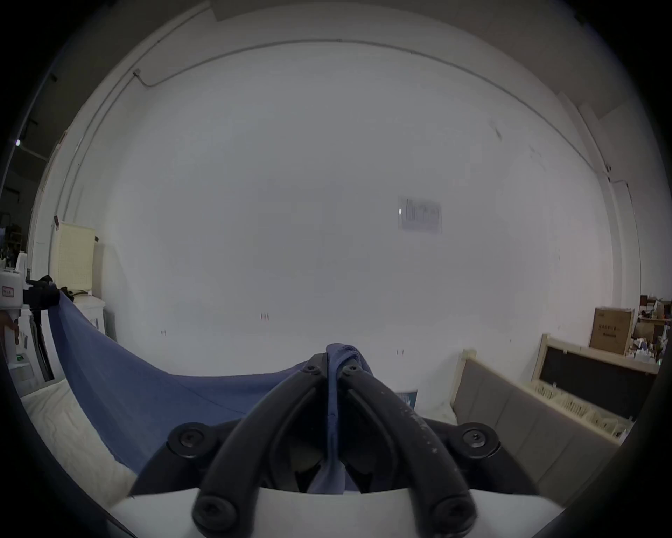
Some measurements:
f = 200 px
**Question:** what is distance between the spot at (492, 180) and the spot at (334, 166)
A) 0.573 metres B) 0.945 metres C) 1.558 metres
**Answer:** B)

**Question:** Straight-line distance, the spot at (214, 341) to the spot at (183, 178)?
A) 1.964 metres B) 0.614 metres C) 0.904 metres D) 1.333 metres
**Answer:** C)

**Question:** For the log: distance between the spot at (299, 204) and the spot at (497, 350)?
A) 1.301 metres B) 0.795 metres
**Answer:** A)

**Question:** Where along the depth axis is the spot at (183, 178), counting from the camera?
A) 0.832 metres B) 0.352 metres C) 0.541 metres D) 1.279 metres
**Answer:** A)

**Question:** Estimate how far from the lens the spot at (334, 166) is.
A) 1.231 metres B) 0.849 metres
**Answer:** B)

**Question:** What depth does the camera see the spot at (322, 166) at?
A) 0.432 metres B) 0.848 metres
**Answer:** B)

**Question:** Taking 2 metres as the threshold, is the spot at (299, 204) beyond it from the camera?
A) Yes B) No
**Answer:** B)

